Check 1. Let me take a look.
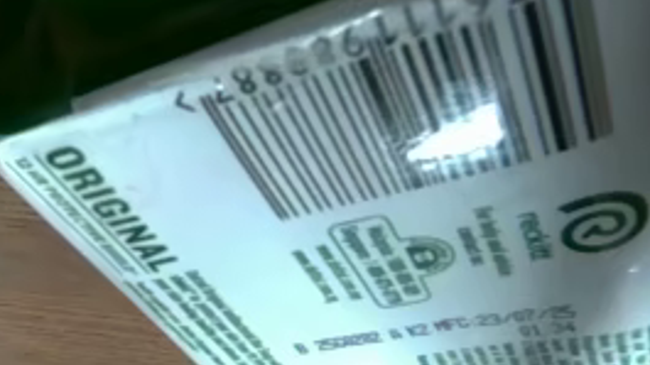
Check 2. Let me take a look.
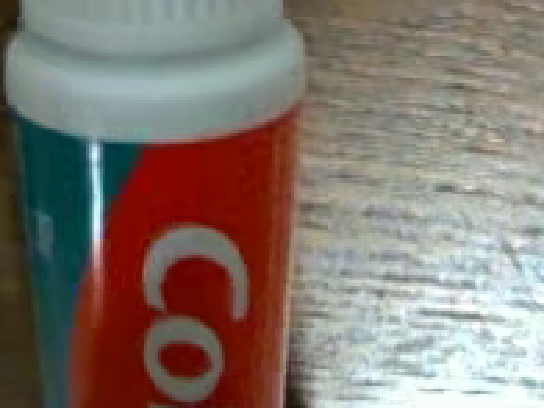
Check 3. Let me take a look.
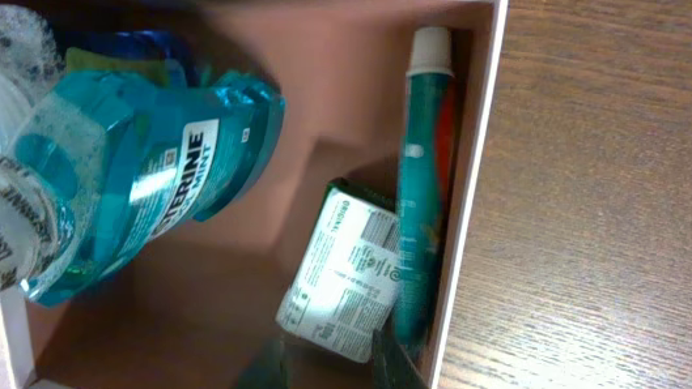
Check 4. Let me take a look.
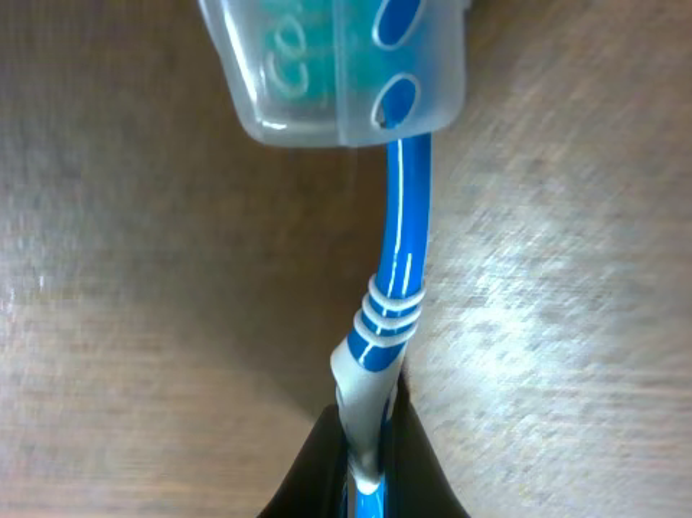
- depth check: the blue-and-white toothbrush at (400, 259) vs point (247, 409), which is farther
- Point (247, 409).
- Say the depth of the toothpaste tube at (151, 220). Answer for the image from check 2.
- ~6 cm.
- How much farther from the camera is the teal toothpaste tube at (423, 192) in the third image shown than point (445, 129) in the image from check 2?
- 10 cm.
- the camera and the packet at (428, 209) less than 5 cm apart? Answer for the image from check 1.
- No.
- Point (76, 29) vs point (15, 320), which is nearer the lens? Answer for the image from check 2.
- Point (76, 29).
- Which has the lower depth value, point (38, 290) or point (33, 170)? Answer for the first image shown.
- Point (33, 170).
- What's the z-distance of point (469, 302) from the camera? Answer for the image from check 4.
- ~8 cm.
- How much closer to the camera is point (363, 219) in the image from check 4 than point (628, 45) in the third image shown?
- 12 cm.
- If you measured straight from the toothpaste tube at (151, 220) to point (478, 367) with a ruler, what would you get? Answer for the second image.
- ~5 cm.
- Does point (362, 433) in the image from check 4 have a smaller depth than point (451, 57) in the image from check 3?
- Yes.
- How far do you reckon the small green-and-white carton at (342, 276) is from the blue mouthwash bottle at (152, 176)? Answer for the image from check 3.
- ~12 cm.
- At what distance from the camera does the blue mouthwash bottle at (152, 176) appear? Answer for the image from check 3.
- ~12 cm.
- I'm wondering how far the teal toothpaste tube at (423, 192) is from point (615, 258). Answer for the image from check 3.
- ~11 cm.
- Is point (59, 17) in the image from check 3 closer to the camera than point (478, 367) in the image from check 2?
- No.
